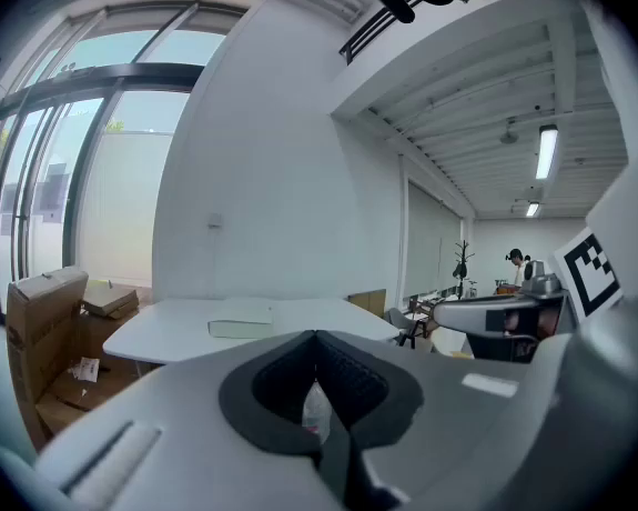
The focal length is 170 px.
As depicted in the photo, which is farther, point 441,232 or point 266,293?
point 441,232

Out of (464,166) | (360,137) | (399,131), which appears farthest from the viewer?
(464,166)

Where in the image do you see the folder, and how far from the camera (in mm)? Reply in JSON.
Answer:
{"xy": [241, 326], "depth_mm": 563}

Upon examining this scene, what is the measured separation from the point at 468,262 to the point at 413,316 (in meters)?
3.413

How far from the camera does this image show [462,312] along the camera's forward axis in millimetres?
125

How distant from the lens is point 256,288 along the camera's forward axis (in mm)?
1078

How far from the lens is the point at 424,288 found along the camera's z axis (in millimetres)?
2895

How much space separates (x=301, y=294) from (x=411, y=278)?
2.129 meters

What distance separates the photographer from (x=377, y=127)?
1579 mm

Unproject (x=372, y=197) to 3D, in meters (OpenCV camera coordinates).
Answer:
(0.566, -0.616, 1.671)

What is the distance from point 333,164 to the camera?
1.378 meters

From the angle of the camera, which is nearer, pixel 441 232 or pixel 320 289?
pixel 320 289

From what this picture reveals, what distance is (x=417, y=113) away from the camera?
1.459 meters

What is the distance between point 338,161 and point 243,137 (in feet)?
2.770

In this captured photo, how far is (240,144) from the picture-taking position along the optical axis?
0.961m

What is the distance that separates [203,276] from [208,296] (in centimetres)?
12.9

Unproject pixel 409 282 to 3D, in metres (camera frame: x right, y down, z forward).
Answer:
(1.505, 0.457, 2.567)

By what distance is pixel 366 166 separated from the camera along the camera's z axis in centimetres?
162.4
